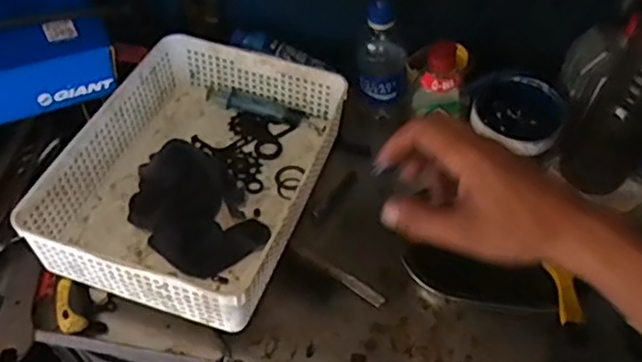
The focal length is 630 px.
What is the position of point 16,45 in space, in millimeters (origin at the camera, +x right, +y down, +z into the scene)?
(-324, -144, 677)

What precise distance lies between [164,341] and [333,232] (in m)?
0.217

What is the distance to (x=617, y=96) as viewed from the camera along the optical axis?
629 millimetres

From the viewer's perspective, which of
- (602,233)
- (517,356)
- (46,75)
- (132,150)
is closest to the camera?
(602,233)

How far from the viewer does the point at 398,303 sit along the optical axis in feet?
2.164

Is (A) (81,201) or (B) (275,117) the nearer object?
(A) (81,201)

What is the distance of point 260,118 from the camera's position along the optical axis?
31.76 inches

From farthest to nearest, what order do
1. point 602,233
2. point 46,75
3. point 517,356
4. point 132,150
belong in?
point 132,150
point 46,75
point 517,356
point 602,233

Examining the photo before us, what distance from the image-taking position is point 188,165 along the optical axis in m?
0.686

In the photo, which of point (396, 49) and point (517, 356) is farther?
point (396, 49)

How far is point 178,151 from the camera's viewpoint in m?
0.690

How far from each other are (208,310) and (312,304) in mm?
119

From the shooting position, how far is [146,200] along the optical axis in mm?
675

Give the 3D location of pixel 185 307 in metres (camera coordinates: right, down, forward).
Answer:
(-0.128, 0.119, 0.595)

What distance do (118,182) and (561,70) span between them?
20.59 inches

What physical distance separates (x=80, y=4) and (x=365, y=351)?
0.509 meters

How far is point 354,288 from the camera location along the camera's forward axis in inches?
25.89

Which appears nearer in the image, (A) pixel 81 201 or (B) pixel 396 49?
(A) pixel 81 201

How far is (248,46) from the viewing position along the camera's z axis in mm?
793

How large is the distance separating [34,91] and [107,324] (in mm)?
261

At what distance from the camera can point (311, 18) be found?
0.786 meters

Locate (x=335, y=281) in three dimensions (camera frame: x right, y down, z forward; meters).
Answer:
(0.015, 0.106, 0.661)

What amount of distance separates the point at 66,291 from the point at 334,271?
273mm
